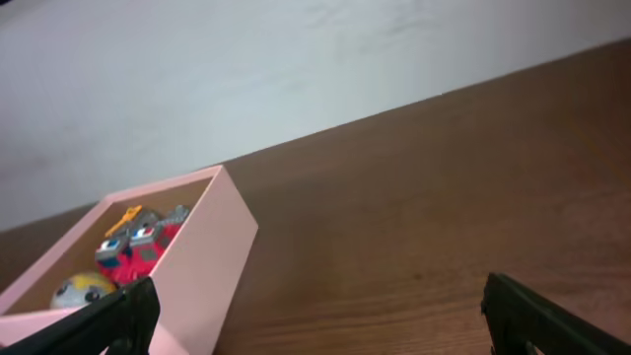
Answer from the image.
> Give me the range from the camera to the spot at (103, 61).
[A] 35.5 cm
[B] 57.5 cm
B
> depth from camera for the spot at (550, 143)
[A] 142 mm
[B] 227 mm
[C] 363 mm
C
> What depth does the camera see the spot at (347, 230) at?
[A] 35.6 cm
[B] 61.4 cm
A
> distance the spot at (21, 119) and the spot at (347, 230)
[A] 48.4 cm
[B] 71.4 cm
B
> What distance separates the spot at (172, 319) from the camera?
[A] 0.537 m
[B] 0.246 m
B
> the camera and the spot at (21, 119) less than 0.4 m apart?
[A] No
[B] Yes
A
